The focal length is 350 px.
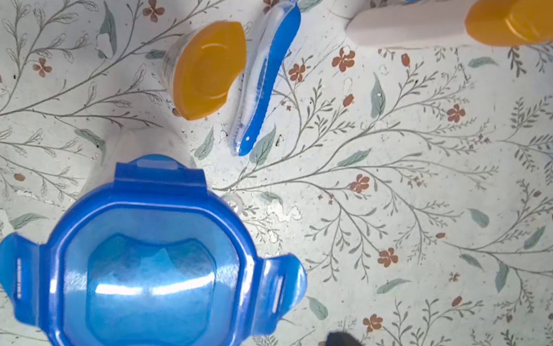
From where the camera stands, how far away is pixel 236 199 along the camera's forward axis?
0.29 meters

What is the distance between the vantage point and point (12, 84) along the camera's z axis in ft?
0.67

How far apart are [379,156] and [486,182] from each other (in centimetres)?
10.0

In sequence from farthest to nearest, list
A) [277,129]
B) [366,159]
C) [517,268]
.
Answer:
[517,268]
[366,159]
[277,129]

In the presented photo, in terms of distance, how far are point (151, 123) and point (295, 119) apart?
0.11 metres

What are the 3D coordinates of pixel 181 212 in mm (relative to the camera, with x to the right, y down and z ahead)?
(-33, 13, 121)

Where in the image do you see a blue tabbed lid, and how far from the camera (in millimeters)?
(150, 270), 118 millimeters

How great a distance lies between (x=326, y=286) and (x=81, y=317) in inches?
10.04

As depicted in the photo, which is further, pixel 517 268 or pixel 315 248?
pixel 517 268

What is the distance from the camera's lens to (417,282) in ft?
1.23

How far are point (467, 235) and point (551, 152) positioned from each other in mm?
89

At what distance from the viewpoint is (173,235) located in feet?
0.39

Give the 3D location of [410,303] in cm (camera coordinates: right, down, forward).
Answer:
(11.4, 11.1, 37.9)

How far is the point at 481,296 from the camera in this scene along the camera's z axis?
40.1 cm

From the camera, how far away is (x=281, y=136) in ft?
0.94

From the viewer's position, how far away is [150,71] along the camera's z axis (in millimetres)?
236

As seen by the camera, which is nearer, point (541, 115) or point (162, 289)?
point (162, 289)

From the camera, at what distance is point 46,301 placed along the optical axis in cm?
11.0
